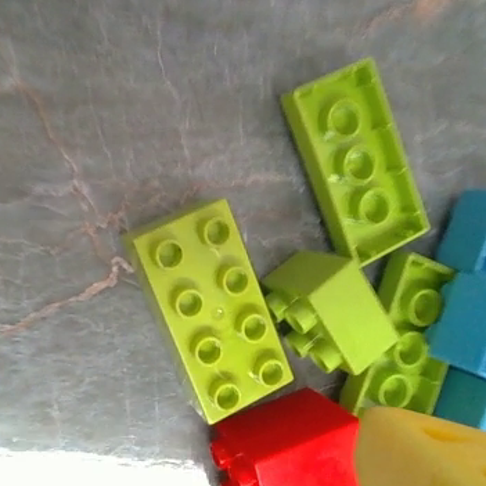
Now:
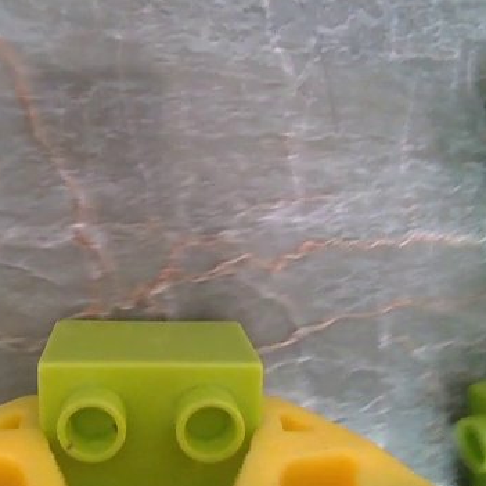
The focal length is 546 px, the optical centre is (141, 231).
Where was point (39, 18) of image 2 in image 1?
[47, 76]
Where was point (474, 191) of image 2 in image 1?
[281, 152]
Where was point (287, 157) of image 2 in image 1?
[180, 139]
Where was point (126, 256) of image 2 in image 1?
[101, 197]
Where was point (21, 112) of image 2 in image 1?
[41, 124]
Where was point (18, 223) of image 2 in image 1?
[43, 183]
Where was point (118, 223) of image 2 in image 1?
[95, 180]
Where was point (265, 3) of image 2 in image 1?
[161, 64]
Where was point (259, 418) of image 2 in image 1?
moved
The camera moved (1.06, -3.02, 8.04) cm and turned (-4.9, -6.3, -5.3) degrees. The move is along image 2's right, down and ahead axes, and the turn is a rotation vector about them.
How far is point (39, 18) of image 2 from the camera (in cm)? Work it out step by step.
In image 1: (47, 76)
Lens distortion: small
With the camera's turn undone = (47, 76) rotated by (4.9, 6.3, 5.3) degrees = (123, 21)
Shift in x = 123 − 39 = 84 px
Pixels from centre = 123 − 141 = -18 px
Depth = (focal length × move right − pixels from centre × move ahead) / shift = (546 × 1.06 − (-18) × 8.04) / 84 = (578.76 − (-144.72)) / 84 = 723.48 / 84 = 8.6 cm
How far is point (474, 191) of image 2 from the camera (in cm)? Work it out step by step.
In image 1: (281, 152)
Lens distortion: small
With the camera's turn undone = (281, 152) rotated by (4.9, 6.3, 5.3) degrees = (359, 117)
Shift in x = 359 − 474 = -115 px
Pixels from centre = 359 − 141 = 218 px
Depth = (focal length × move right − pixels from centre × move ahead) / shift = (546 × 1.06 − 218 × 8.04) / (-115) = (578.76 − 1752.72) / (-115) = -1173.96 / (-115) = 10.2 cm
